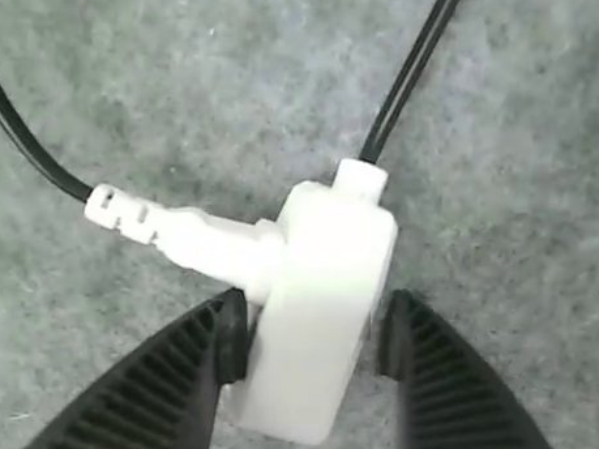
1. how far away is the surface at column 180, row 268 from the surface at column 114, row 90
Approximately 0.043 metres
2. So how far away from us is the surface at column 556, row 430 in this picture?
Approximately 0.154 metres
3. The surface at column 448, row 291 or the surface at column 260, row 285: which one is nearer the camera?
The surface at column 260, row 285
4. Find the depth of the surface at column 114, row 90.
Approximately 0.132 metres
